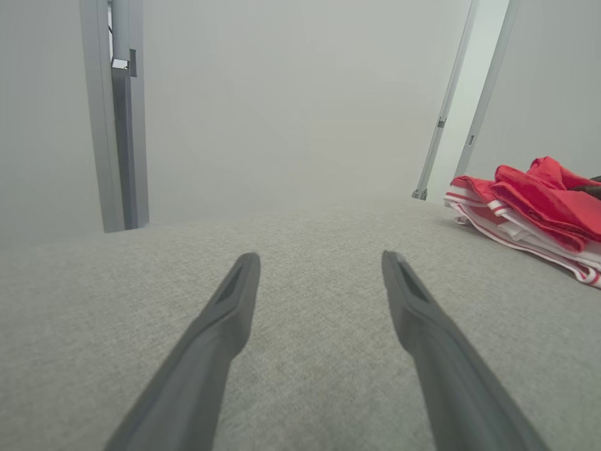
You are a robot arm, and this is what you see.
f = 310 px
The estimated depth of the red garment seen at 558,220 from the camera is 25.5 centimeters.
Between point 539,374 and point 438,121, the greater distance from the camera belongs to point 438,121.
In the real scene, the red garment seen at 558,220 and point 184,193 are separated by 54.2 centimeters, point to point.
